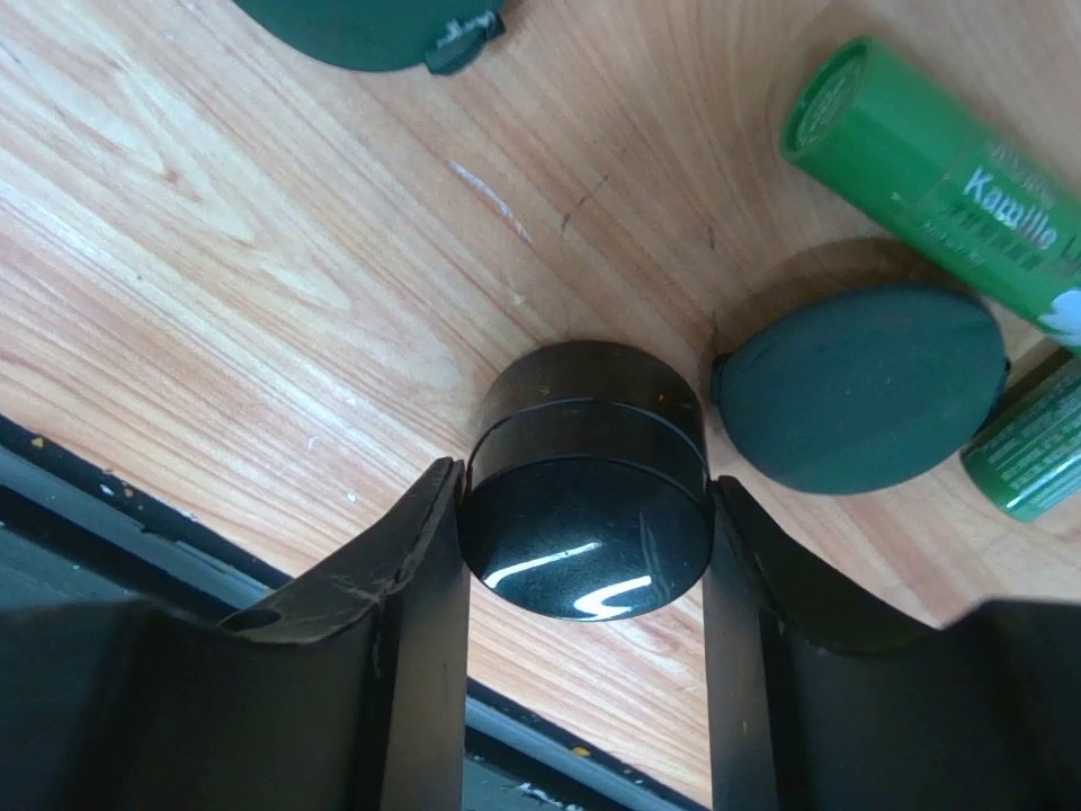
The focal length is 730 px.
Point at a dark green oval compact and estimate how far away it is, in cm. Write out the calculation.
Location: (861, 390)
Edge pixels: (733, 442), (1001, 335)
Size in the image = sqrt((1001 - 733)**2 + (442 - 335)**2) = 289 px
Real size ~ 5.0 cm
Depth = focal length * real size / size in the image = 730 * 5.0 / 289 = 12.6 cm
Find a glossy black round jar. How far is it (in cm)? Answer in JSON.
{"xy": [587, 507], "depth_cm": 12.1}
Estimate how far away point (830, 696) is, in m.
0.06
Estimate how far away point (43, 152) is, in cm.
11.9
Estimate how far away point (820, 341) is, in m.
0.12
